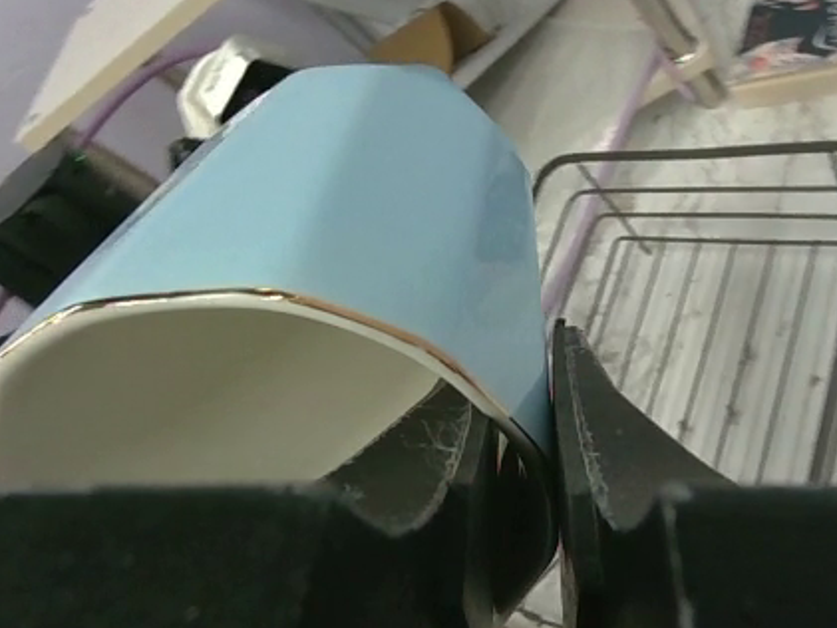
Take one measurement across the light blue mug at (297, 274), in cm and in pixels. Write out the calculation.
Actual size ≈ 7.2 cm
Edge pixels: (57, 291), (535, 259)
Size in the image = √((535 - 57)² + (291 - 259)²) = 479 px
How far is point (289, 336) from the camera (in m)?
0.158
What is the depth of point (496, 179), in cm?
14.6
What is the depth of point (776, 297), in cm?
55.3
